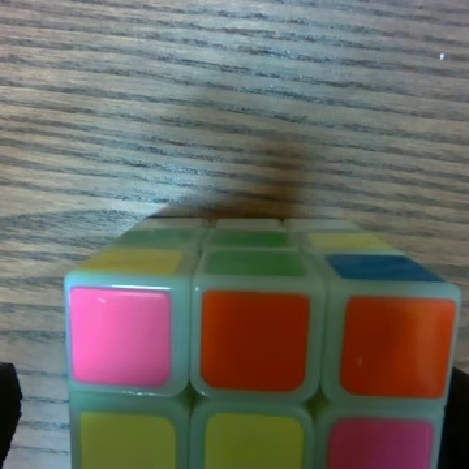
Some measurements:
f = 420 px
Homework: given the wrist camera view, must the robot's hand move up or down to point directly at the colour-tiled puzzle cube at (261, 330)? up
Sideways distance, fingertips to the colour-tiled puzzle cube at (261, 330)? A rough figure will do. right: 7 mm
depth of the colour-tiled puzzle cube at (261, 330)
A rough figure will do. 59 mm
